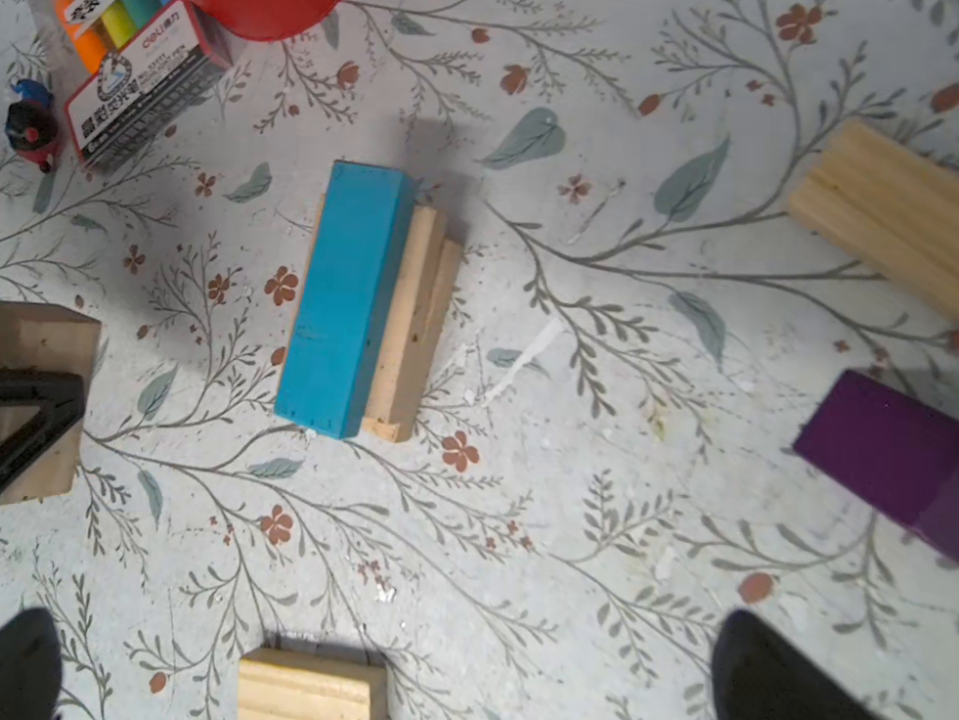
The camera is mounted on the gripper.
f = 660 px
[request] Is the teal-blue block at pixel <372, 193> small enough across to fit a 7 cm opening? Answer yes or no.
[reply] yes
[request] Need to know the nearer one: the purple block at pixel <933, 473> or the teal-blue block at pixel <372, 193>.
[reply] The nearer one is the purple block.
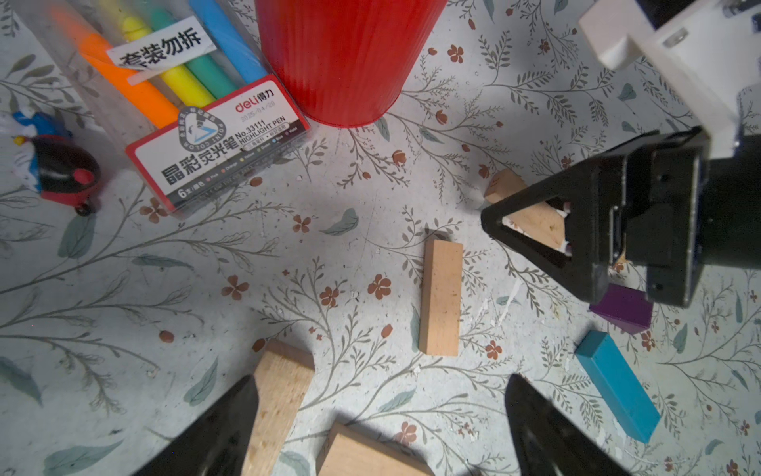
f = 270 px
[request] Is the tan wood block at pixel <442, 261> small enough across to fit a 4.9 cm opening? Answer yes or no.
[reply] yes
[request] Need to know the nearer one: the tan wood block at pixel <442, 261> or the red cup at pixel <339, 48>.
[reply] The nearer one is the red cup.
